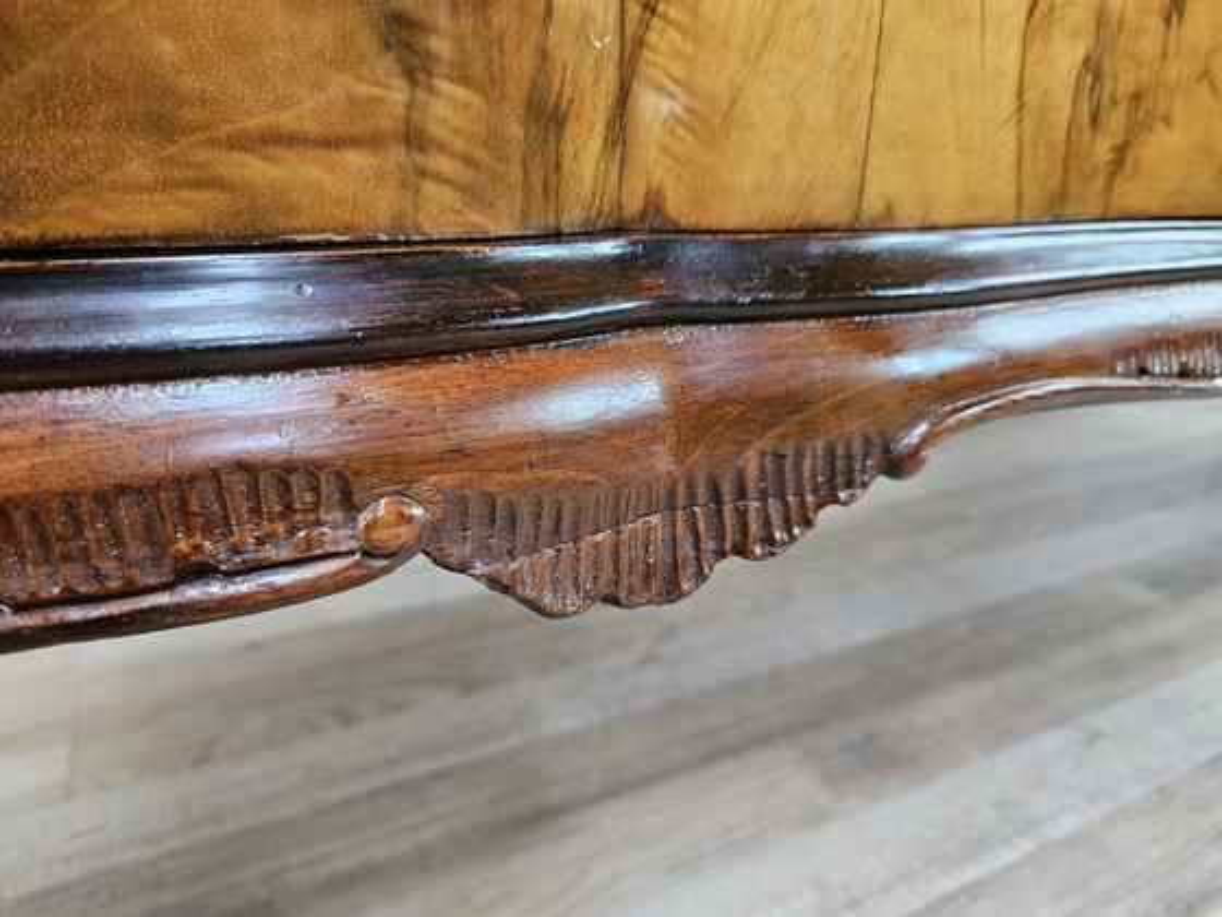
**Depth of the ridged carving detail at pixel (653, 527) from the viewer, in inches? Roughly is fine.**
~16 in

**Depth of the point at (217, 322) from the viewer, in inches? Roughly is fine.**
~14 in

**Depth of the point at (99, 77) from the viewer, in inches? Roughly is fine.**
~13 in

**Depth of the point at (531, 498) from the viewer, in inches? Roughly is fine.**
~15 in

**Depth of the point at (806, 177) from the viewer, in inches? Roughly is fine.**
~16 in

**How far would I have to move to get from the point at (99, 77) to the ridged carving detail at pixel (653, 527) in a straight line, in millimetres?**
~169 mm

